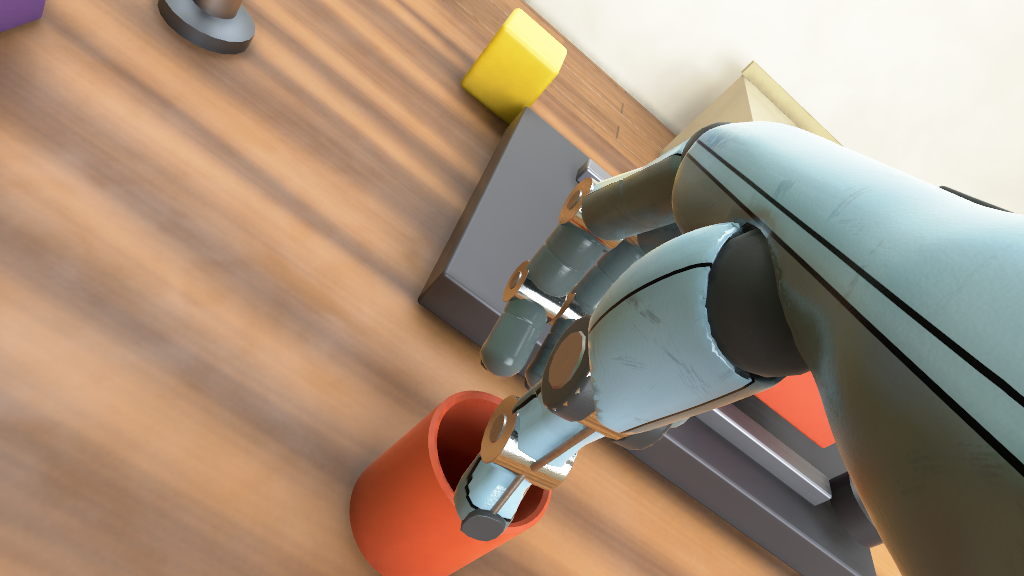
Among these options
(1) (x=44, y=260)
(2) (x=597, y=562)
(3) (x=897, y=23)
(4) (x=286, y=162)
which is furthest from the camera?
(3) (x=897, y=23)

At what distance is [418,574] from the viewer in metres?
0.218

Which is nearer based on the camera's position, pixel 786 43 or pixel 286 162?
pixel 286 162

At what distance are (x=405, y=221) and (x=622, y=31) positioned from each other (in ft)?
9.499

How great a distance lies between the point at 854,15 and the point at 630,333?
3.173m

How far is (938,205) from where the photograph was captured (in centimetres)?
8.2

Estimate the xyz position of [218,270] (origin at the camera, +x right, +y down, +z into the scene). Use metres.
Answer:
(-0.112, -0.007, 0.252)

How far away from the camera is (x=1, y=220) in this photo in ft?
0.698

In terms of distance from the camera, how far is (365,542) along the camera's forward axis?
0.219 metres

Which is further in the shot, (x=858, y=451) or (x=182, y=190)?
(x=182, y=190)

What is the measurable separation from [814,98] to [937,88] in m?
0.485

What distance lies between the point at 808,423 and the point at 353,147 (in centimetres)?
28.3

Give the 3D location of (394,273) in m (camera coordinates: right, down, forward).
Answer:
(-0.055, -0.007, 0.311)

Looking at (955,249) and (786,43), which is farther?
(786,43)

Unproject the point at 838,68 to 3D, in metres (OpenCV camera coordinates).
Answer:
(1.412, -0.949, 2.866)

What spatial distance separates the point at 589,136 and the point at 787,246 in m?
0.472

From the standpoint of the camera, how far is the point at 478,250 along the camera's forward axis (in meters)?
0.318

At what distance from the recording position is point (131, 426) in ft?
0.658

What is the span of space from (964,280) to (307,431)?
213 mm

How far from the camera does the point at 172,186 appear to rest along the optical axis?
0.858 feet

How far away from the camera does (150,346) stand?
0.717 ft

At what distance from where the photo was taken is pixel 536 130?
435mm

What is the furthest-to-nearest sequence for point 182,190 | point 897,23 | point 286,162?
point 897,23
point 286,162
point 182,190
